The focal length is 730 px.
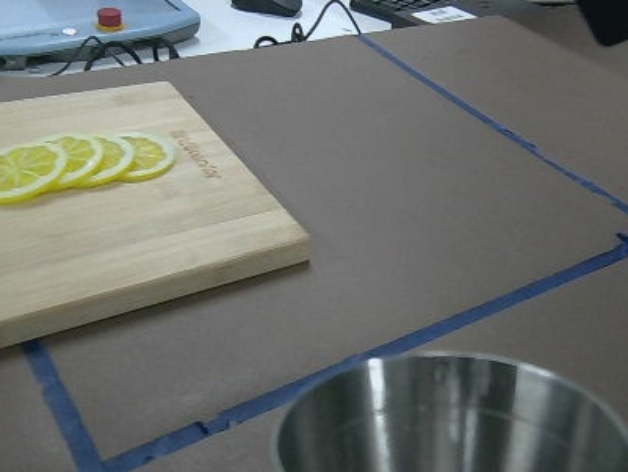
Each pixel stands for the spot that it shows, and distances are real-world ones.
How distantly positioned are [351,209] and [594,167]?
0.215 metres

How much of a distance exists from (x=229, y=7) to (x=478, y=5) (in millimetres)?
369

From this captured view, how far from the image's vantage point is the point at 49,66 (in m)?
0.879

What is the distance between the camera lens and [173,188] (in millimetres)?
465

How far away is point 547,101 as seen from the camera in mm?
665

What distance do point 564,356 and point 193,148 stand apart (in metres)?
0.280

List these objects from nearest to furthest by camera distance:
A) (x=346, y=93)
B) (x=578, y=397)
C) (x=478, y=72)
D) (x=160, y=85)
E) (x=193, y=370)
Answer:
(x=578, y=397) < (x=193, y=370) < (x=160, y=85) < (x=346, y=93) < (x=478, y=72)

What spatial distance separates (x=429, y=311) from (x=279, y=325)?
0.086m

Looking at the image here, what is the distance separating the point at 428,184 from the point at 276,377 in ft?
0.726

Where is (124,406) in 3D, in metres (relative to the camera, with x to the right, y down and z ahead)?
(-0.087, 0.079, 0.343)

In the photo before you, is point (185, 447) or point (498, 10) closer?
point (185, 447)

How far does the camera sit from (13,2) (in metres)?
0.974

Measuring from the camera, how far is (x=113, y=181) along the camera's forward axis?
46.5 cm

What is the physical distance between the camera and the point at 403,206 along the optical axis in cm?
50.1

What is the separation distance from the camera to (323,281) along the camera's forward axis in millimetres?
427

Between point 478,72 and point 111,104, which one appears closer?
point 111,104

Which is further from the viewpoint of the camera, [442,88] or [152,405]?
[442,88]

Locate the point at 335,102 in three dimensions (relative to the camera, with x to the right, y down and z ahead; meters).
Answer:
(0.019, -0.114, 0.628)

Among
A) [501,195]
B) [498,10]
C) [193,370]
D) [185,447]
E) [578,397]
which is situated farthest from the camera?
[498,10]

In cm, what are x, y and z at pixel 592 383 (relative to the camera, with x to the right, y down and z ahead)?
(14.6, 7.7, 37.0)

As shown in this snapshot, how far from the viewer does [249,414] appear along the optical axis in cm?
34.3

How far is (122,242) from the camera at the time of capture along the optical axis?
41.7cm

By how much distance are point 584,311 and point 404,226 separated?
0.418ft
